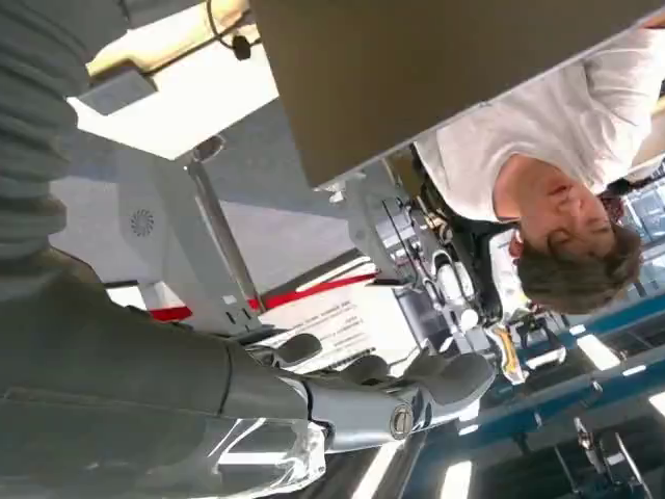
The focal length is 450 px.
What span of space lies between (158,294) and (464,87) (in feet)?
13.566

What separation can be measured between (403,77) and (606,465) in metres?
2.133

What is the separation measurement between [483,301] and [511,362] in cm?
29.9

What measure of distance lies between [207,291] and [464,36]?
133.0 cm

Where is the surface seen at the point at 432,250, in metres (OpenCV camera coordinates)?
(0.459, 0.002, 2.020)

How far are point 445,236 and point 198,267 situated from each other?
1123 millimetres

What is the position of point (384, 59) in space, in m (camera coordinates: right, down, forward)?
(0.038, -0.136, 0.321)

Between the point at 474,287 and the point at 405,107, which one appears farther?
the point at 474,287

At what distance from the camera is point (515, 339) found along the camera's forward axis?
202.5 cm

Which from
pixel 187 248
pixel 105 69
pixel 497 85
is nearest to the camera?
pixel 497 85

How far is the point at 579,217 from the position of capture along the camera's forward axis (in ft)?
2.516

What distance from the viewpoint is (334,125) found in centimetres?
32.4

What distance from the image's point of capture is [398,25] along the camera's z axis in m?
0.325

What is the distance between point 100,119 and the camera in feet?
1.795

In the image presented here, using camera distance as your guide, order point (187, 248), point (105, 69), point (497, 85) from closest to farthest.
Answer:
1. point (497, 85)
2. point (105, 69)
3. point (187, 248)

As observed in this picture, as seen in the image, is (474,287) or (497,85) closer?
(497,85)

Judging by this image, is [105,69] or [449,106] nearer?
[449,106]

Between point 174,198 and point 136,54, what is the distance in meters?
1.130

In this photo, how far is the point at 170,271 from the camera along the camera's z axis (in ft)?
5.093

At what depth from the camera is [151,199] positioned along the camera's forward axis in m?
1.536

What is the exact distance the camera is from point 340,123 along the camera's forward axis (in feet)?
1.056

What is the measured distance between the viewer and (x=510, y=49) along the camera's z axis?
0.281 m

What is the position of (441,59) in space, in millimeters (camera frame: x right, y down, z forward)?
(74, -130, 301)
